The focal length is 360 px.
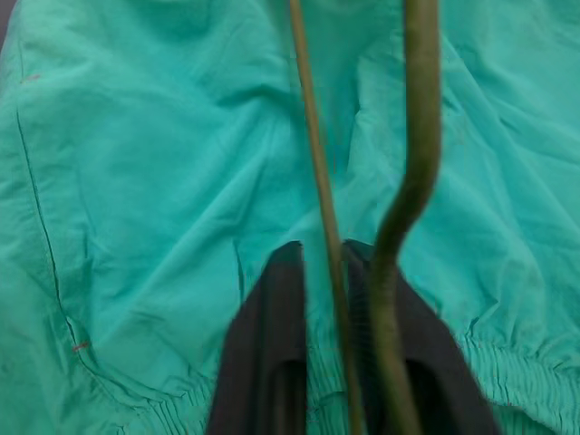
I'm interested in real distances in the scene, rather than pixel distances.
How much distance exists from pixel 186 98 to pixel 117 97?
22mm

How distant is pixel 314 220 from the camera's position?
0.360 feet

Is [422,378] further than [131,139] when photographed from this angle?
No

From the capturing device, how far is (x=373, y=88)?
119mm

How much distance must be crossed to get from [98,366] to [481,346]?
108mm

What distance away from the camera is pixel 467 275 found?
109 millimetres

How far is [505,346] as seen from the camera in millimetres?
101

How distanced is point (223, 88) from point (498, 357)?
4.65 inches

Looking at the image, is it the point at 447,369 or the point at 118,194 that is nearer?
the point at 447,369

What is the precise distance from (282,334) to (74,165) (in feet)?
0.284

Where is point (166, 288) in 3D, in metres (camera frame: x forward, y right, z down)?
(0.103, -0.035, 0.021)

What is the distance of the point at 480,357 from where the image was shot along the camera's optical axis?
0.099 metres

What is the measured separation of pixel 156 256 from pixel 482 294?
99 mm

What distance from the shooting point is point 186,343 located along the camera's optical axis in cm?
10.1

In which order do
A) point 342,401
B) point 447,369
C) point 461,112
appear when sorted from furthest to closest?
point 461,112, point 342,401, point 447,369

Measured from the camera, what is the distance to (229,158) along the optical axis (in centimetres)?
11.7

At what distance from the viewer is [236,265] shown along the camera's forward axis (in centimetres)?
10.7

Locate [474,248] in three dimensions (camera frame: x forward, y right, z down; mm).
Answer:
(111, 59, 10)

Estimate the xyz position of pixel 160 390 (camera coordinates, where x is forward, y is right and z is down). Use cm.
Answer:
(10.0, -3.5, 4.9)

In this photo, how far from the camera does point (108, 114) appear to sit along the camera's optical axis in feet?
0.373

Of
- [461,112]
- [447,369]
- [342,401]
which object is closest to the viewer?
[447,369]

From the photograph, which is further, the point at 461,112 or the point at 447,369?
the point at 461,112
